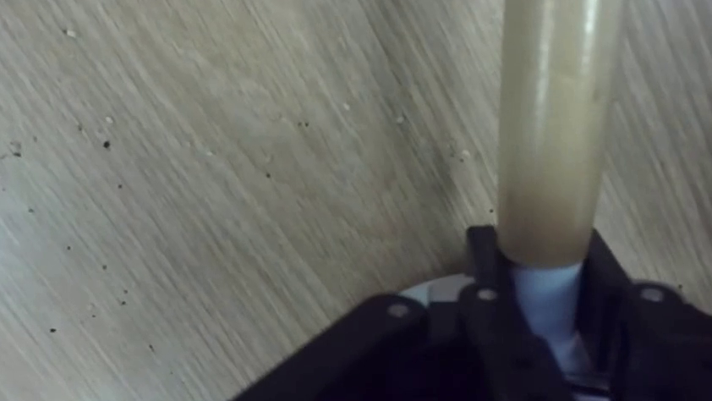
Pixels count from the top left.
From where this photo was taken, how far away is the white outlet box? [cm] I can't spot any white outlet box.
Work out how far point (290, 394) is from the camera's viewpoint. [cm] Around 9.7 cm.
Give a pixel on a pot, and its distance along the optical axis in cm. There isn't a pot in this view.
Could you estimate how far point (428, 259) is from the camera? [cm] About 22.0 cm from the camera.
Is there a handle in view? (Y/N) Y
